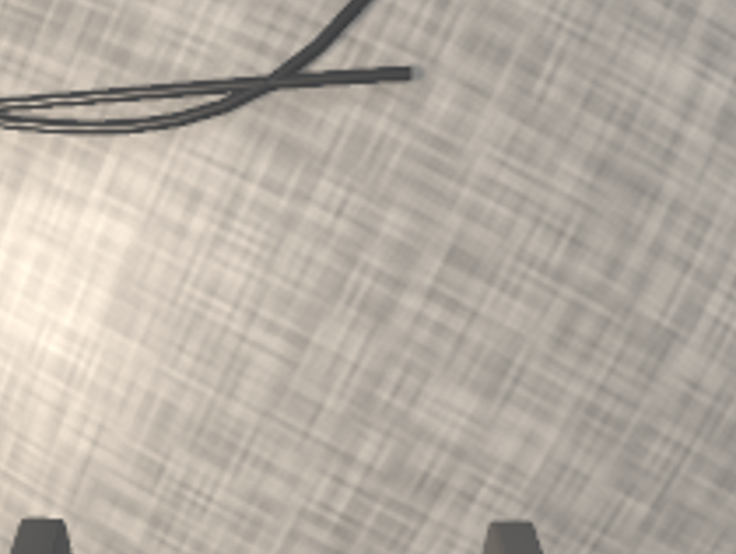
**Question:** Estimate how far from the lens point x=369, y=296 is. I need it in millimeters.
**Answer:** 324 millimeters

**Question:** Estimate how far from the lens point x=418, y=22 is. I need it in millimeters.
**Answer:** 313 millimeters

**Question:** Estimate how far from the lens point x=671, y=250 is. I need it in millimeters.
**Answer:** 311 millimeters

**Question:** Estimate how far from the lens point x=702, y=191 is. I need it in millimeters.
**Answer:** 308 millimeters

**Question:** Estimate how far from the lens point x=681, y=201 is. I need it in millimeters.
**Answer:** 309 millimeters

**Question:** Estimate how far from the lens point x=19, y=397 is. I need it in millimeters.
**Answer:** 342 millimeters

